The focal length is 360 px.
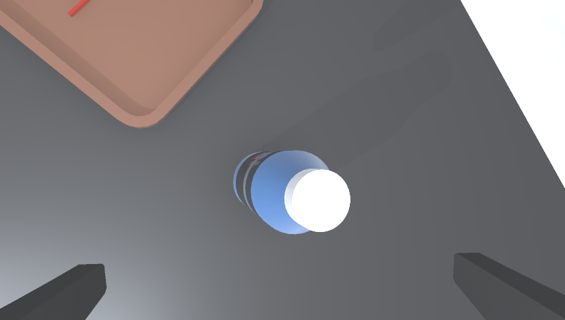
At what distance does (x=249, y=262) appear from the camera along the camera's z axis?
29.4 centimetres

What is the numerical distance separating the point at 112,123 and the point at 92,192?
5.3 centimetres

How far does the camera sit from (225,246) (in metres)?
0.289

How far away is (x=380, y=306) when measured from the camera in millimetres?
328

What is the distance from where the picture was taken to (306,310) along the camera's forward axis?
0.309 metres

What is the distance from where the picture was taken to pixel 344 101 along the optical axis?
1.035 feet

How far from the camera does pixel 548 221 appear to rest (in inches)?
15.05

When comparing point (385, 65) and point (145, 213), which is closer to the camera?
point (145, 213)

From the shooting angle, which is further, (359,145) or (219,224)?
(359,145)

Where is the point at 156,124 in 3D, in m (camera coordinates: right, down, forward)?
(-0.096, -0.027, 0.269)

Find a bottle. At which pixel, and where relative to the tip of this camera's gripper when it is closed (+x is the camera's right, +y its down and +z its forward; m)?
[292,191], offset (0.005, -0.019, 0.059)

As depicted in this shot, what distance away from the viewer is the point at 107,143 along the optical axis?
264 mm

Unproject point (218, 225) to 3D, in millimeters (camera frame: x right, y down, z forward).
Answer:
(-52, 52, 287)

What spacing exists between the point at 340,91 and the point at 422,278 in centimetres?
19.4

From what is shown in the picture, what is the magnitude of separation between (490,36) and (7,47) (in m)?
1.329

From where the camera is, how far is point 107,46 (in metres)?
0.260

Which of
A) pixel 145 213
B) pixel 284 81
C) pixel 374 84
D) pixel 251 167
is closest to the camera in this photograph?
pixel 251 167

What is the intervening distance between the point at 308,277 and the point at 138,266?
0.140 metres
